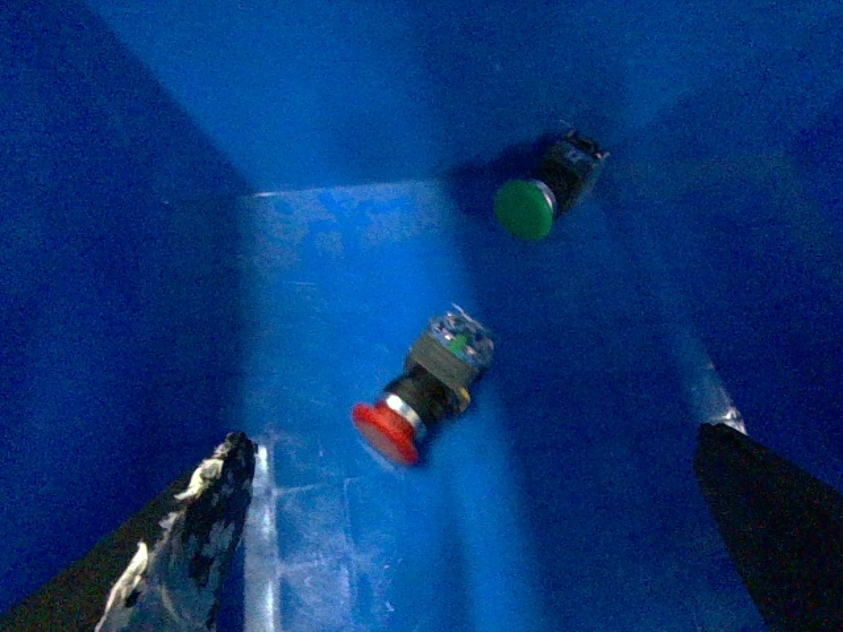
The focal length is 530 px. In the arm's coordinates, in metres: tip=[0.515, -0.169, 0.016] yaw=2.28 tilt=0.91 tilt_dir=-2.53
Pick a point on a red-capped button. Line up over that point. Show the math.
Red-capped button: pixel (424, 387)
Going straight down, the gripper lands at: (420, 501)
Gap right in the picture ~ 0.001 m
Gap up in the picture ~ 0.047 m
Picture right, in the arm's axes = (cos(yaw), sin(yaw)) = (cos(2.28), sin(2.28)) = (-0.651, 0.759)
Picture up, in the arm's axes = (-sin(yaw), cos(yaw)) = (-0.759, -0.651)
Move = gap right * picture right + gap up * picture up = 0.001 * (-0.651, 0.759) + 0.047 * (-0.759, -0.651) = (-0.036, -0.030) m
Target = tip + move = (0.515, -0.169) + (-0.036, -0.030) = (0.479, -0.199) m
Length of the move = sqrt((-0.036)**2 + (-0.030)**2) = 0.047 m
Lined up before the move (within 0.02 m)? 0.047 >= 0.02, so no
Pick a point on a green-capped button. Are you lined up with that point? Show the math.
Green-capped button: pixel (527, 210)
Going straight down, the gripper lands at: (420, 501)
Gap right in the picture ~ 0.060 m
Gap up in the picture ~ 0.149 m
Picture right, in the arm's axes = (cos(yaw), sin(yaw)) = (cos(2.28), sin(2.28)) = (-0.651, 0.759)
Picture up, in the arm's axes = (-sin(yaw), cos(yaw)) = (-0.759, -0.651)
Move = gap right * picture right + gap up * picture up = 0.060 * (-0.651, 0.759) + 0.149 * (-0.759, -0.651) = (-0.152, -0.051) m
Target = tip + move = (0.515, -0.169) + (-0.152, -0.051) = (0.363, -0.220) m
Length of the move = sqrt((-0.152)**2 + (-0.051)**2) = 0.160 m
Lined up (within 0.02 m)? 0.160 >= 0.02, so no
